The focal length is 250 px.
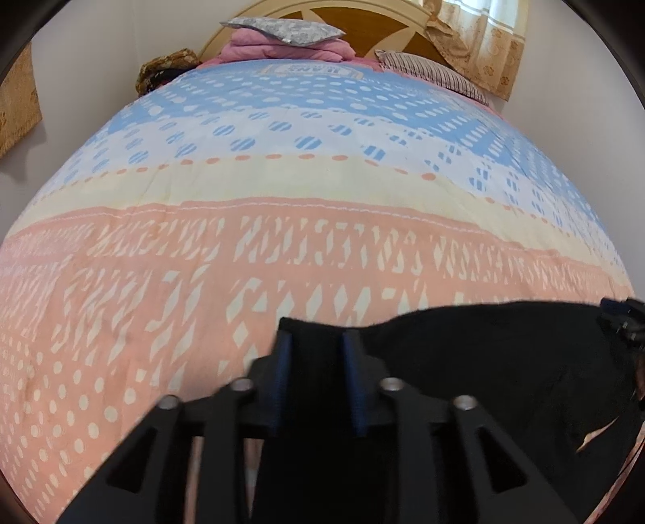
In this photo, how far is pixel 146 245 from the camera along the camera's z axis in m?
0.153

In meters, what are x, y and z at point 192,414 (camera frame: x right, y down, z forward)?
(-0.040, 0.045, 0.064)

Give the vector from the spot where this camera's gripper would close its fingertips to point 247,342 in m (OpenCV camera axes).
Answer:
(-0.036, 0.001, -0.005)

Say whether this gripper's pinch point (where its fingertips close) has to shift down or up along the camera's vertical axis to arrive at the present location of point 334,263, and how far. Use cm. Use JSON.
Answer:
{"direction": "up", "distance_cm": 4.3}

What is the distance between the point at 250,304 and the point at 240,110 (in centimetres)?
32.4

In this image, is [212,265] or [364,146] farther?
[364,146]

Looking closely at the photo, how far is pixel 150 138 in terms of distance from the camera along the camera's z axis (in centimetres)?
25.1

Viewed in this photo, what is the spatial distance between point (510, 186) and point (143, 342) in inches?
18.80

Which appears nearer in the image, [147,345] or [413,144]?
[147,345]

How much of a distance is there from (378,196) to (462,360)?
0.146 metres

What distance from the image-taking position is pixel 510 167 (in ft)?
1.099

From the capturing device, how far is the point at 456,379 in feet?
0.381

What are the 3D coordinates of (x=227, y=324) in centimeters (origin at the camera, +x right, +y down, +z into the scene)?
(-4.9, 2.7, 13.0)

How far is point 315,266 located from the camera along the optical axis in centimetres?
15.8

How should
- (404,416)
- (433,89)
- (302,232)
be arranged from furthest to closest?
1. (433,89)
2. (302,232)
3. (404,416)

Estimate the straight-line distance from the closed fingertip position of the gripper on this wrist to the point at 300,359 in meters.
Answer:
0.015

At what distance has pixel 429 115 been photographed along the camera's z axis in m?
0.412

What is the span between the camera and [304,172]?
211 mm

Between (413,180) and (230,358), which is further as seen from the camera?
(413,180)

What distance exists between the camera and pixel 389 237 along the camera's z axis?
17.8 cm

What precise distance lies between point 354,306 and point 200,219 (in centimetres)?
13.0

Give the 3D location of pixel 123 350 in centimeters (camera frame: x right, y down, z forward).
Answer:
(-11.4, 4.4, 10.9)

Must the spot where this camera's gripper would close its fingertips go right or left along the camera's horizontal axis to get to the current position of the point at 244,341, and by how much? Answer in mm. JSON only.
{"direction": "left", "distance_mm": 38}

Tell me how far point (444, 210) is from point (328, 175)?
0.374ft

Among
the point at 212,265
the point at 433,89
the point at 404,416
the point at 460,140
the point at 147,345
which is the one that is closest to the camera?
the point at 404,416

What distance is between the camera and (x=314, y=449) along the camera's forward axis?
9.3 centimetres

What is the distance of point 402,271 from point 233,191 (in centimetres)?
14.7
